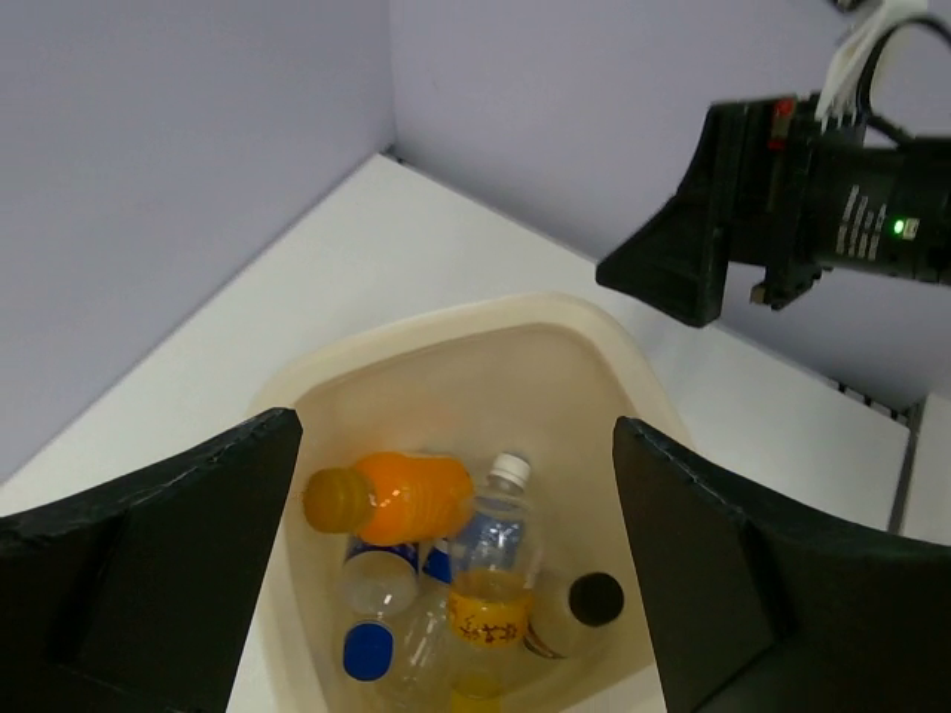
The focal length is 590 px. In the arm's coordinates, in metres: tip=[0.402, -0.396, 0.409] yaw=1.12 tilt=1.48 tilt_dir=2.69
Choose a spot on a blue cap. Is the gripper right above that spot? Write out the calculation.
Blue cap: pixel (369, 651)
Going straight down, the gripper lands at: (433, 639)
Offset right in the picture ≈ -0.040 m
Offset up in the picture ≈ -0.017 m
Picture right, in the arm's axes = (cos(yaw), sin(yaw)) = (cos(1.12), sin(1.12)) = (0.436, 0.900)
Picture up, in the arm's axes = (-sin(yaw), cos(yaw)) = (-0.900, 0.436)
Move = offset right × picture right + offset up × picture up = -0.040 × (0.436, 0.900) + (-0.017) × (-0.900, 0.436) = (-0.002, -0.043) m
Goal = tip + move = (0.402, -0.396) + (-0.002, -0.043) = (0.400, -0.439) m
Length of the move = √((-0.002)² + (-0.043)²) = 0.043 m
Lined up (within 0.02 m)? 0.043 ≥ 0.02, so no
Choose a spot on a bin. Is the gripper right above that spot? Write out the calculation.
Bin: pixel (446, 320)
Going straight down, the gripper lands at: (433, 639)
Offset right in the picture ≈ -0.003 m
Offset up in the picture ≈ 0.122 m
Picture right, in the arm's axes = (cos(yaw), sin(yaw)) = (cos(1.12), sin(1.12)) = (0.436, 0.900)
Picture up, in the arm's axes = (-sin(yaw), cos(yaw)) = (-0.900, 0.436)
Move = offset right × picture right + offset up × picture up = -0.003 × (0.436, 0.900) + 0.122 × (-0.900, 0.436) = (-0.111, 0.050) m
Goal = tip + move = (0.402, -0.396) + (-0.111, 0.050) = (0.291, -0.346) m
Length of the move = √((-0.111)² + 0.050²) = 0.122 m
Lined up (within 0.02 m)? 0.122 ≥ 0.02, so no
